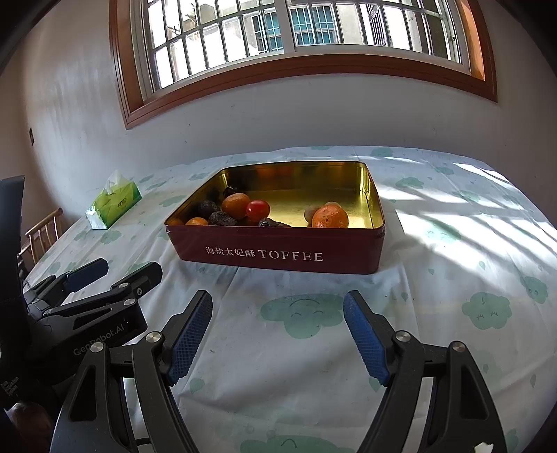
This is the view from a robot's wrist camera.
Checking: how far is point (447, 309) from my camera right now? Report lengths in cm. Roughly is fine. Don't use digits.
thirteen centimetres
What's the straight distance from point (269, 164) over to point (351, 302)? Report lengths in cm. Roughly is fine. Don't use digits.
twenty-seven centimetres
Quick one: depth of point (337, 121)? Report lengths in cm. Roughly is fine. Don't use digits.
fifty-eight centimetres
